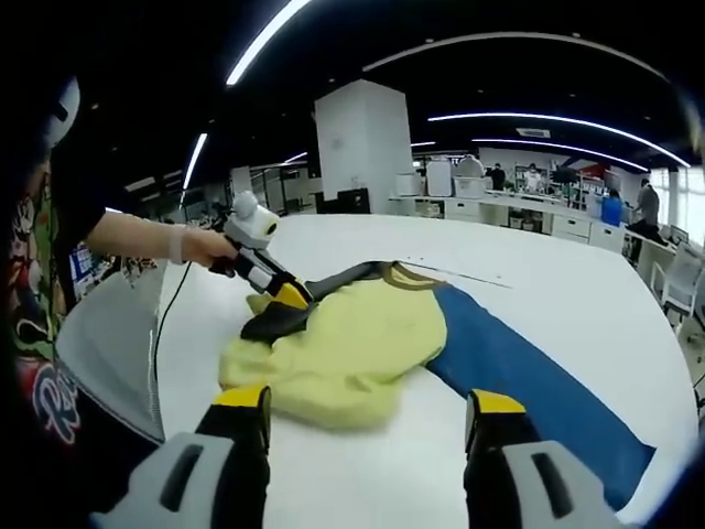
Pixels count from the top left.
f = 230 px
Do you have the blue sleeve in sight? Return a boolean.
true
